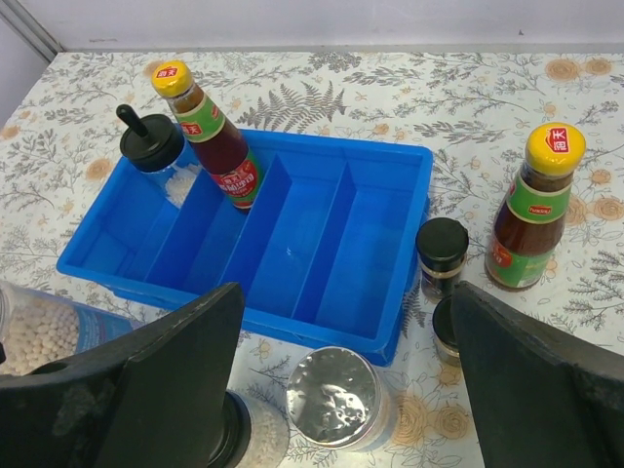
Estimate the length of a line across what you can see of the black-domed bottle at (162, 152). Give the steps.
Physical size ≈ 10.5 cm
Edges: (117, 108), (192, 181)
Size in pixels = √((192 − 117)² + (181 − 108)²) = 105 px
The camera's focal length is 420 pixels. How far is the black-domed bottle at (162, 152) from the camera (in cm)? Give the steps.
Depth = focal length × physical size ÷ size in pixels = 420 × 10.5 ÷ 105 = 42.0 cm
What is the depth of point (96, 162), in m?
0.612
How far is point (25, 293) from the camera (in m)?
0.221
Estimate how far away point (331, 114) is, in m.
0.562
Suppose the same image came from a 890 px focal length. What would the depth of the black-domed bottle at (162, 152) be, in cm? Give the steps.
Depth = focal length × physical size ÷ size in pixels = 890 × 10.5 ÷ 105 = 89.0 cm
